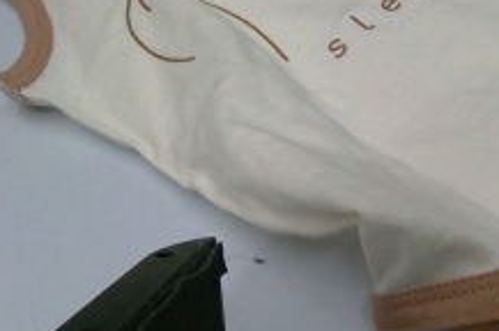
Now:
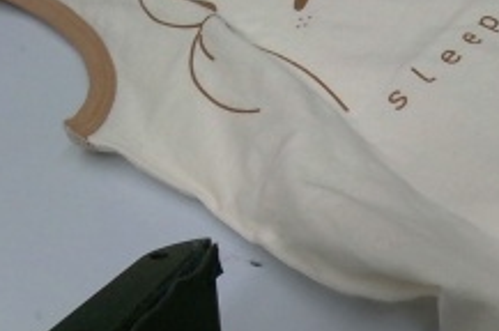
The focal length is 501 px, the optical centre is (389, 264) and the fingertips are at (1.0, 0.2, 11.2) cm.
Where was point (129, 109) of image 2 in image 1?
[66, 62]
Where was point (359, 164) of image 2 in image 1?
[294, 108]
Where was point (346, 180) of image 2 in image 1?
[277, 121]
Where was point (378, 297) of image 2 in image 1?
[306, 233]
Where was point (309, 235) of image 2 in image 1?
[239, 174]
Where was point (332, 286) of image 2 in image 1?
[263, 225]
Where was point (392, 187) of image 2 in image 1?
[327, 130]
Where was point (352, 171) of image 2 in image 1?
[287, 115]
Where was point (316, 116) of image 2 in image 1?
[251, 62]
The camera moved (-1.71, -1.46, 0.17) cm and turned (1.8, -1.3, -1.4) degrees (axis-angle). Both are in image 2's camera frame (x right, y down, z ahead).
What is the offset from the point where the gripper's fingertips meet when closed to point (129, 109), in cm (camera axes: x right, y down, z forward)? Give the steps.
In image 1: (66, 62)
Lens distortion: small
Without the rotation = (66, 62) rotated by (-1.8, 1.3, 1.4) degrees = (90, 75)
Shift in x = 90 - 129 = -39 px
Pixels from centre = 90 - 389 = -299 px
Depth = (focal length * move right - pixels from centre * move ahead) / shift = (501 * (-1.71) - (-299) * 0.17) / (-39) = (-856.71 - (-50.83)) / (-39) = -805.88 / (-39) = 20.7 cm
Right of the camera = (x - centre x) * depth / focal length = (129 - 389) * 20.7 / 501 = -10.7 cm
Down from the camera = (y - centre y) * depth / focal length = (109 - 264) * 20.7 / 501 = -6.4 cm
Offset = (right, down, depth) - fingertips = (-10.7, -6.4, 20.7) - (1.0, 0.2, 11.2) = (-11.7, -6.6, 9.5) cm
Would the fingertips close on that exact spot? no
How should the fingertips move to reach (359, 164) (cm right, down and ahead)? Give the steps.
In image 1: (294, 108)
Lens distortion: small
Without the rotation = (294, 108) rotated by (-1.8, 1.3, 1.4) degrees = (310, 124)
Shift in x = 310 - 359 = -49 px
Pixels from centre = 310 - 389 = -79 px
Depth = (focal length * move right - pixels from centre * move ahead) / shift = (501 * (-1.71) - (-79) * 0.17) / (-49) = (-856.71 - (-13.43)) / (-49) = -843.28 / (-49) = 17.2 cm
Right of the camera = (x - centre x) * depth / focal length = (359 - 389) * 17.2 / 501 = -1.0 cm
Down from the camera = (y - centre y) * depth / focal length = (164 - 264) * 17.2 / 501 = -3.4 cm
Offset = (right, down, depth) - fingertips = (-1.0, -3.4, 17.2) - (1.0, 0.2, 11.2) = (-2.0, -3.6, 6.0) cm
Would the fingertips close on that exact spot? no
